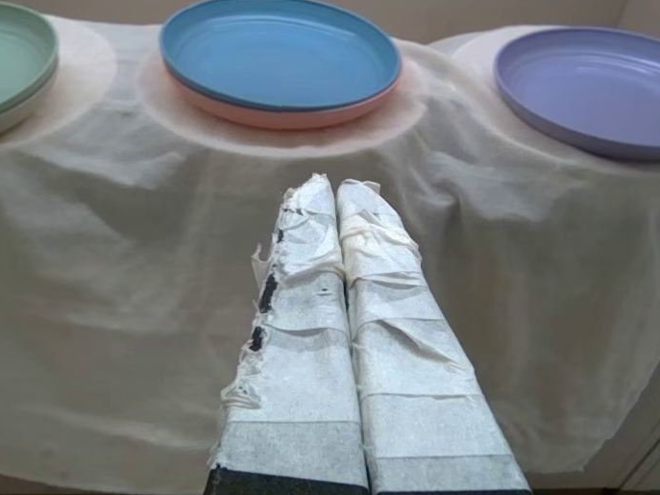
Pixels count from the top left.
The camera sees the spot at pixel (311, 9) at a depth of 577 mm.
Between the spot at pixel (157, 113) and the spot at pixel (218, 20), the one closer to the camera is the spot at pixel (157, 113).
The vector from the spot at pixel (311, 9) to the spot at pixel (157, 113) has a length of 205 mm.
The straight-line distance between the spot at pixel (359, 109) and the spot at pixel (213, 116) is 108 mm.
